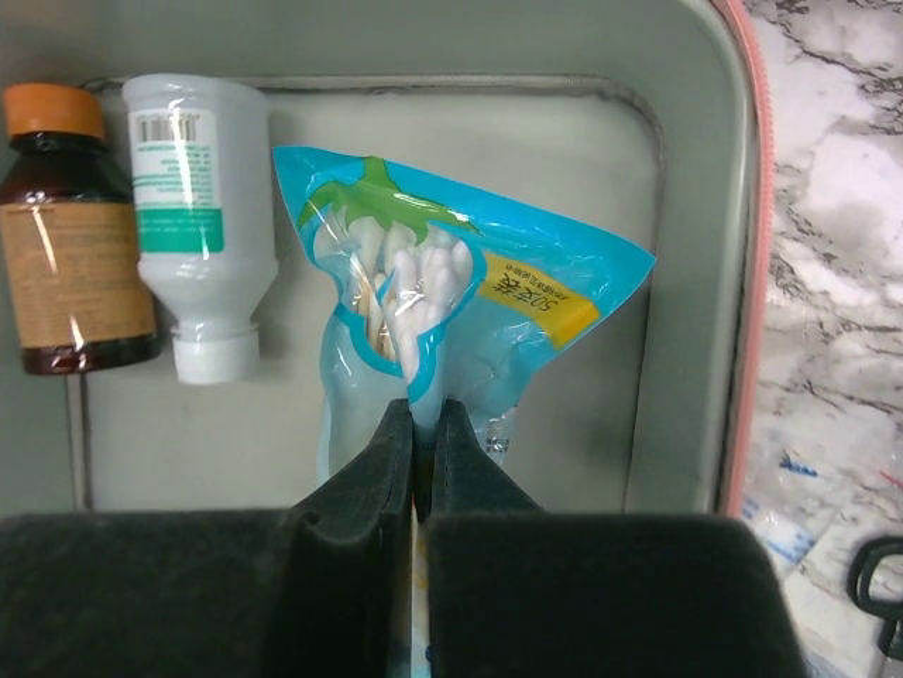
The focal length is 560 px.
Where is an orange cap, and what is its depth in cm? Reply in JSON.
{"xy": [38, 106], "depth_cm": 18.5}
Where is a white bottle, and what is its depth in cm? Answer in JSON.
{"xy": [199, 140], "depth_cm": 17.1}
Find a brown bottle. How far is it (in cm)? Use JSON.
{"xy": [82, 304], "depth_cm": 18.9}
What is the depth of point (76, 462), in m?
0.250
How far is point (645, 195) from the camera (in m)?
0.200
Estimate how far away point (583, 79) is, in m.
0.187
